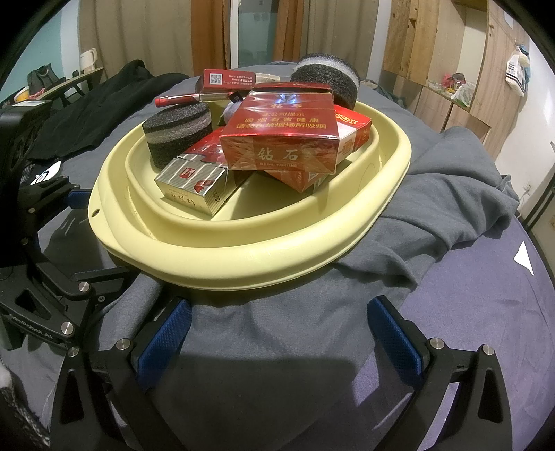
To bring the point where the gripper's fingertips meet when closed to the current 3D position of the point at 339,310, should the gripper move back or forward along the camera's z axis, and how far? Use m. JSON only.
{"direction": "back", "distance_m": 0.025}

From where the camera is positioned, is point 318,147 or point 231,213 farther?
point 231,213

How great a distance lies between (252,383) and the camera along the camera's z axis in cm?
8.4

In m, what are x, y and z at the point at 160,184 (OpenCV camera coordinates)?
(-0.091, -0.044, 0.147)

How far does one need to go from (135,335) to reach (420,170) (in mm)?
240

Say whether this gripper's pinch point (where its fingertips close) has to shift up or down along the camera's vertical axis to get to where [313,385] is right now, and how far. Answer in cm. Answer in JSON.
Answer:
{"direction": "down", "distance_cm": 3.1}

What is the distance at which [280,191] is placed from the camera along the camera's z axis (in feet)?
0.51

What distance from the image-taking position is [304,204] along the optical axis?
0.11 metres

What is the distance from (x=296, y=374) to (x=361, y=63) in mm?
1945

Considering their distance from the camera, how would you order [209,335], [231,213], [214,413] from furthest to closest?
[231,213] > [209,335] > [214,413]

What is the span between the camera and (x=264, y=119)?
9.6 cm

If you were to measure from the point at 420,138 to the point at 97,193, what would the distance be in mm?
388

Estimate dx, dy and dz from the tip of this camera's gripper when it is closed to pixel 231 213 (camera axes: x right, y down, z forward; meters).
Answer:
(-0.033, -0.055, 0.019)

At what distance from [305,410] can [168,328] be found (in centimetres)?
7.2

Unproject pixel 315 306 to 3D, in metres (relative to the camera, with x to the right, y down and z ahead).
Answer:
(0.019, 0.033, 0.103)

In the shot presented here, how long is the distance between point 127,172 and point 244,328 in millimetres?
165

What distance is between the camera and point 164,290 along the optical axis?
0.11 metres

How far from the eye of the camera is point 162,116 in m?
0.16

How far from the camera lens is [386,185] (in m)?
0.11

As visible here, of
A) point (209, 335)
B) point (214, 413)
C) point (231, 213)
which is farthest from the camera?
point (231, 213)

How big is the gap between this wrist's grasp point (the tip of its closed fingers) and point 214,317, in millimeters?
42

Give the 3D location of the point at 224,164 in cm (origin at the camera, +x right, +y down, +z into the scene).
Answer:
(-3.7, -5.3, 14.2)

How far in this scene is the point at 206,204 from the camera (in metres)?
0.14

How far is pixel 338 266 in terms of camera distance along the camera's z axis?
0.11 m

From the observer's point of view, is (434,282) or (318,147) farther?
(434,282)

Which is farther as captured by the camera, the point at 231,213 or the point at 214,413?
the point at 231,213
